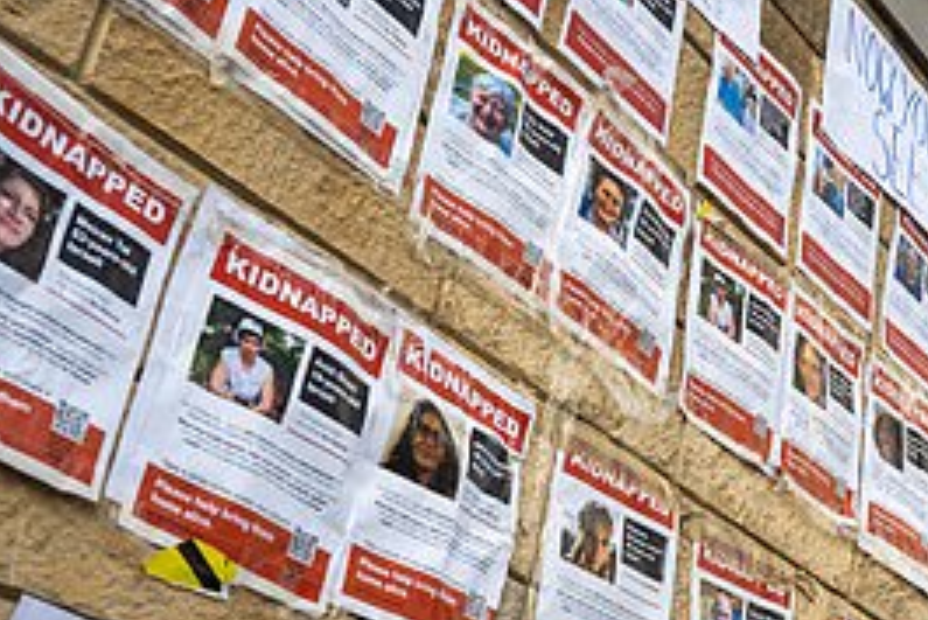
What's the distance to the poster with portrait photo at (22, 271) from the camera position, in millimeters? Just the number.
1102
